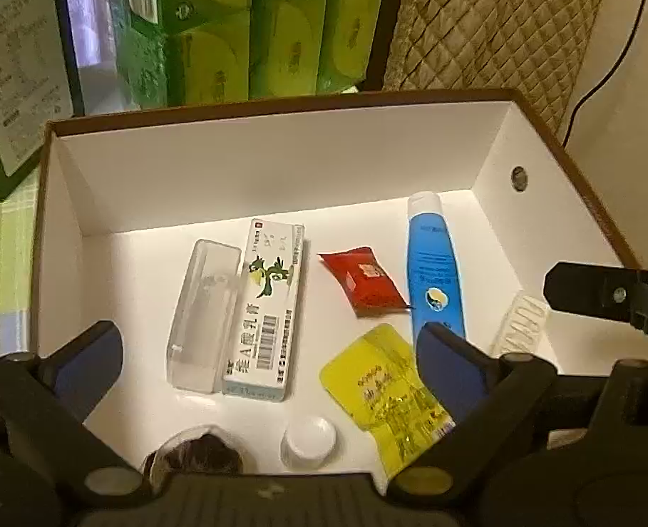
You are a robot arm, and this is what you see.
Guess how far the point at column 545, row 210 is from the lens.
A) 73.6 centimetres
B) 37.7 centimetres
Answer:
B
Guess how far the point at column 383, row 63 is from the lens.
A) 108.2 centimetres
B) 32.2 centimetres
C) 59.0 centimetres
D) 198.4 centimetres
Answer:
C
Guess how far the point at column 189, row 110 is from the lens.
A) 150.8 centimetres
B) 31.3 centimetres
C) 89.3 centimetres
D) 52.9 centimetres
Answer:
B
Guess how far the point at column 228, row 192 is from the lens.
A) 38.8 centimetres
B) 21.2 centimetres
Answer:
A
